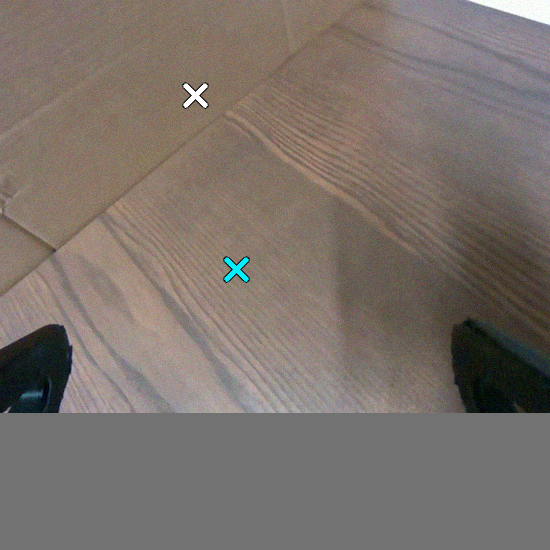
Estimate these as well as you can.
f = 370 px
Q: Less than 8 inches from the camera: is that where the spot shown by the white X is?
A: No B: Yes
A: A
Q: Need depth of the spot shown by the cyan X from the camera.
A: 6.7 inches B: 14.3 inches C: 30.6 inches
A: B
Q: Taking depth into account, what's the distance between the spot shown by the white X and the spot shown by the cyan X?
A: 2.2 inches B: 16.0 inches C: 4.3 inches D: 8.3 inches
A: D
